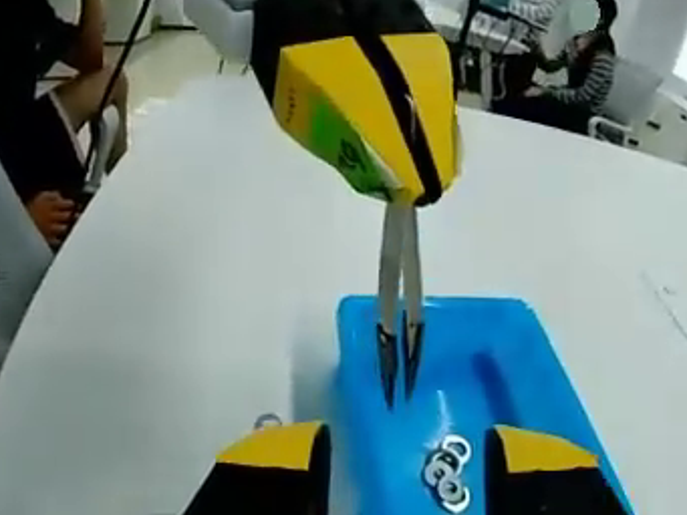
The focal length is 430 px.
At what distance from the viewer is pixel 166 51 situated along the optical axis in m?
3.295

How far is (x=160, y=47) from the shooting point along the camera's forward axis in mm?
3373

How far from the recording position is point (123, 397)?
0.707ft

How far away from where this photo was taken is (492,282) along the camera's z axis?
34.6 cm

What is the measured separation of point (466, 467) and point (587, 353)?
6.15 inches

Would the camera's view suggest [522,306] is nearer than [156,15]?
Yes

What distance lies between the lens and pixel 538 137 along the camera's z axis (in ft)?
2.255

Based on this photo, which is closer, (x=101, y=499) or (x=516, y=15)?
(x=101, y=499)

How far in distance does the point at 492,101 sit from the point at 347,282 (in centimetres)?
217.4

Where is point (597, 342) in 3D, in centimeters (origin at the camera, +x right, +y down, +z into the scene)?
(20.7, 7.5, 30.3)

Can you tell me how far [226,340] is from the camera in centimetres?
26.2

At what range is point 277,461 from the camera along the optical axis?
88 mm

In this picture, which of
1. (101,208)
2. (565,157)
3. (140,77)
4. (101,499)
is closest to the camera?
(101,499)

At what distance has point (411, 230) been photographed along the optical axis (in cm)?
11.6

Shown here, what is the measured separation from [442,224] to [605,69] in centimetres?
192.9

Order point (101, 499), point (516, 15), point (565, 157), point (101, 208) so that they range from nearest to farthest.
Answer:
point (101, 499) → point (101, 208) → point (565, 157) → point (516, 15)

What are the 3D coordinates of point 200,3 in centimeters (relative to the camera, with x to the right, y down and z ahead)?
(-4.6, -7.4, 10.6)

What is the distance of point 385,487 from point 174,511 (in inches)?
4.26

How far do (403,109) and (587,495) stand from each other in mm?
101

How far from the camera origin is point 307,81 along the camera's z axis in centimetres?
9.5

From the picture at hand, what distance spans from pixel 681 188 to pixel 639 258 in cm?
46.4

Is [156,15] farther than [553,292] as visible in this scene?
Yes

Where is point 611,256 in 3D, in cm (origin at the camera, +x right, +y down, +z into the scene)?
(29.9, 0.2, 41.1)
